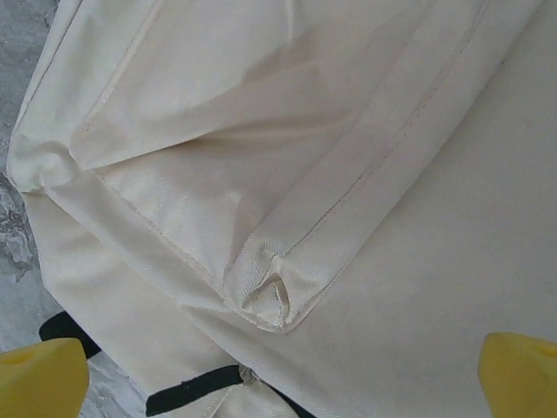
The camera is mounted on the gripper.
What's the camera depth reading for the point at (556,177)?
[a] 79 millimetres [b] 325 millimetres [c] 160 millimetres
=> c
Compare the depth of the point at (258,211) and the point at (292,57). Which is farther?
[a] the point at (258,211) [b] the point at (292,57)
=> b
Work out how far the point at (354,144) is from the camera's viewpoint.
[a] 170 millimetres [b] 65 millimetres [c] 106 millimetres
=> a
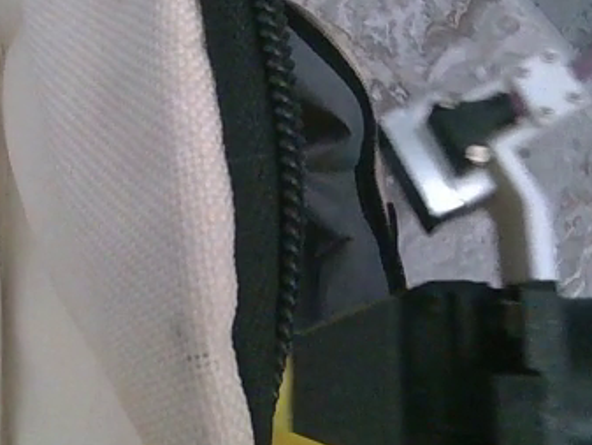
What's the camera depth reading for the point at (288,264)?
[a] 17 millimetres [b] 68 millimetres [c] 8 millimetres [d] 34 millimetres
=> b
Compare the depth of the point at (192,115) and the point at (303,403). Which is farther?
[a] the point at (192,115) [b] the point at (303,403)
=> b
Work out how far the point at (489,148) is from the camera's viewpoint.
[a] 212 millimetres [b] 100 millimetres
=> a
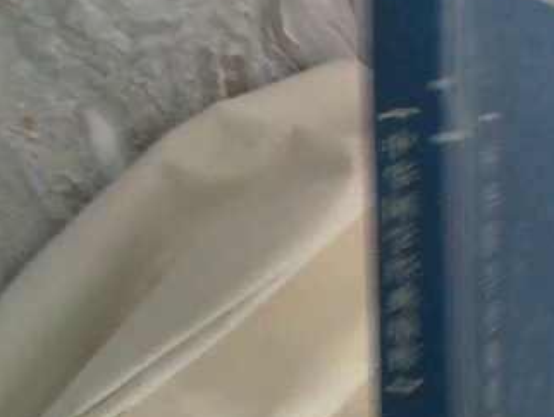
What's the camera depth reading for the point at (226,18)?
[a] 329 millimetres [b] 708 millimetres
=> a
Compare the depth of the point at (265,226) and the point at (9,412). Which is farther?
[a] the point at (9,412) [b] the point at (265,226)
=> b
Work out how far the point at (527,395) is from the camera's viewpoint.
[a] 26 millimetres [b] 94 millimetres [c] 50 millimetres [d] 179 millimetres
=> b
